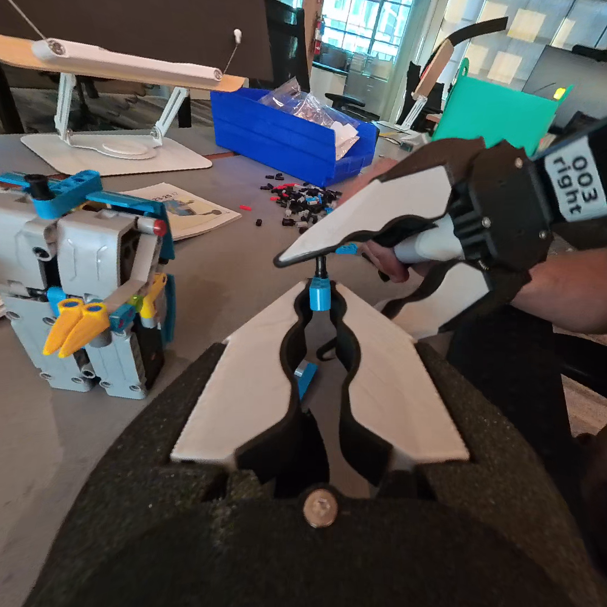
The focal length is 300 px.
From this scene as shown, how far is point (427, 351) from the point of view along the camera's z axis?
3.48 inches

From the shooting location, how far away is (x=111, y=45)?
37.5 cm

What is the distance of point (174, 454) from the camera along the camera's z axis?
2.57 inches

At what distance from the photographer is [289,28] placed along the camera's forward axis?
5.136 feet

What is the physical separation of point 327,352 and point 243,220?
0.316 metres

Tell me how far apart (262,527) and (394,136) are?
4.976 ft

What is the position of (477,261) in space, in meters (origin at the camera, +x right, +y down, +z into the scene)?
(0.102, -0.023, 0.169)

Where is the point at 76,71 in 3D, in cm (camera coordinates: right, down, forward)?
(-24.5, -25.2, 36.1)

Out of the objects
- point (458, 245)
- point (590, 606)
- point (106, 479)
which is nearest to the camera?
point (590, 606)

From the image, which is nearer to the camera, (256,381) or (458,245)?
(256,381)

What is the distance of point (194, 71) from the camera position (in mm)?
428

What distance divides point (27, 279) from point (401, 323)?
173 millimetres

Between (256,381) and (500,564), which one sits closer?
(500,564)

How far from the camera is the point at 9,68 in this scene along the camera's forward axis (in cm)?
268.2

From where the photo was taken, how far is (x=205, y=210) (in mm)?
416

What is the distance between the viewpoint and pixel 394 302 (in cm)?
15.7

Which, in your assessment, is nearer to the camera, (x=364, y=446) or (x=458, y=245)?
(x=364, y=446)

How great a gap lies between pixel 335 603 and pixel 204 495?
29mm

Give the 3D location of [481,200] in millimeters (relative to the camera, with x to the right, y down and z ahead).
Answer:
(97, -55, 159)

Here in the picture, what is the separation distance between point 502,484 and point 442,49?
179.7 cm

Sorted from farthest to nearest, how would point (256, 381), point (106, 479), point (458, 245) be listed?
point (458, 245), point (256, 381), point (106, 479)

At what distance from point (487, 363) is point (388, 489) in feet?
0.814

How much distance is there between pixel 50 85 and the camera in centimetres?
295.2
